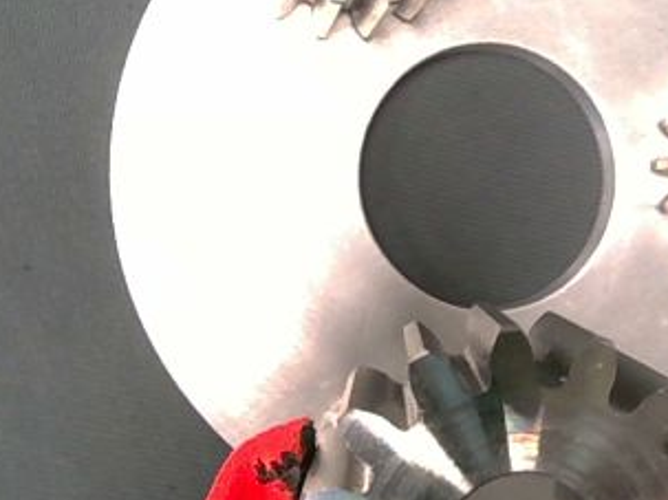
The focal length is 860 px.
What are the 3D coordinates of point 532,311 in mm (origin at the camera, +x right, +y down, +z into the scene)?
(39, 12, 167)

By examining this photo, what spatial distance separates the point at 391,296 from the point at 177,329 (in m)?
0.040

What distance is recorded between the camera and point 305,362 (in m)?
0.164

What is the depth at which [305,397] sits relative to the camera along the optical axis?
16.4 centimetres

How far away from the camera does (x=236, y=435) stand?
0.536 ft

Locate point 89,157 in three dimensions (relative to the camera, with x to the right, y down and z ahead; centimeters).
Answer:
(-4.4, -1.7, 16.2)

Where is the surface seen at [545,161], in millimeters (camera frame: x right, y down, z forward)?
(43, -18, 172)

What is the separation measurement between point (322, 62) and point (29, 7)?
0.053 metres

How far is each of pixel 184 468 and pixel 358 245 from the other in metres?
0.054

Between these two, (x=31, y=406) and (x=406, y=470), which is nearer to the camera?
(x=406, y=470)

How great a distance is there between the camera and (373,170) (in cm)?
16.7

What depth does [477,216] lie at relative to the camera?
17.1cm

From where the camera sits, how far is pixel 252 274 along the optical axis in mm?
162

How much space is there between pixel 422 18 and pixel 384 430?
104mm

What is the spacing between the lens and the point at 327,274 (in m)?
0.164

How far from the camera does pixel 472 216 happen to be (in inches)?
6.71

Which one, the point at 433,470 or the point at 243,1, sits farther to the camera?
the point at 243,1

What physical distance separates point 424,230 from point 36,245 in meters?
0.072

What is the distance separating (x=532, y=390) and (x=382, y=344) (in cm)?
8.7

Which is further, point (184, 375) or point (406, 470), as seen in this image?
point (184, 375)

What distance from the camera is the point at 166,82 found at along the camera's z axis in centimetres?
16.0
